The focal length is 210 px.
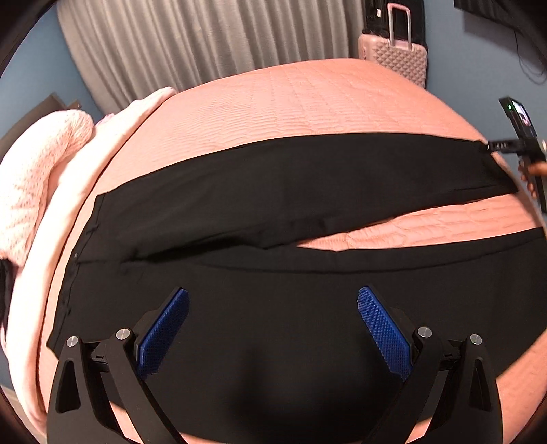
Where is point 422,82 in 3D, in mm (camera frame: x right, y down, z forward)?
(963, -995, 885)

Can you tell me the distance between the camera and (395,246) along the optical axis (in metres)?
0.181

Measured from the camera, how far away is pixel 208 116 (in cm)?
51.6

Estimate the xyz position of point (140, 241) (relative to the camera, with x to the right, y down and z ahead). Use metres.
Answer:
(-0.171, 0.011, 0.225)

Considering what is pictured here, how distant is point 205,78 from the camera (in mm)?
1225

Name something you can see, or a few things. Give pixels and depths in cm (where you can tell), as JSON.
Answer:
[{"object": "pink quilted bed", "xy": [308, 99], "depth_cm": 45.2}, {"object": "speckled pillow", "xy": [31, 178]}]

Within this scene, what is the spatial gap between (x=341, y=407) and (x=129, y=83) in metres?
2.122

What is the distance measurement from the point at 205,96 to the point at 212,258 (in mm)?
776

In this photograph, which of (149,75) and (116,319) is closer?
(116,319)

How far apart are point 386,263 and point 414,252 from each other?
3.4cm

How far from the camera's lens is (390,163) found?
0.236m

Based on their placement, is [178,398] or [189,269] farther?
[189,269]

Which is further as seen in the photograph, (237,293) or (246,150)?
(246,150)

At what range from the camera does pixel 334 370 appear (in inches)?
5.17

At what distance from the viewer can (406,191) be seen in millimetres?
206

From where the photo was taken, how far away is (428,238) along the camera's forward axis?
0.177 metres

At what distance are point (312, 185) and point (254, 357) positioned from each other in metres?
0.186

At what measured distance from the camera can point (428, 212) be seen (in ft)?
0.638
